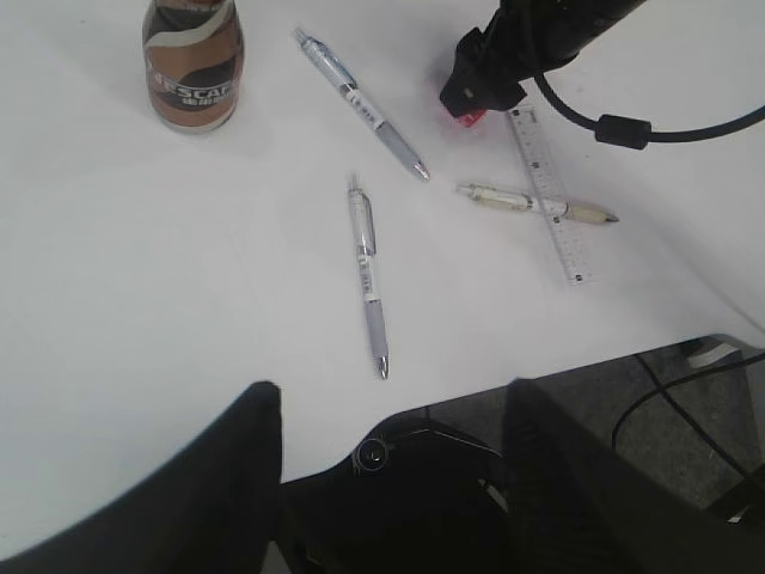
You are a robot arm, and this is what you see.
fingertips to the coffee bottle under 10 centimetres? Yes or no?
no
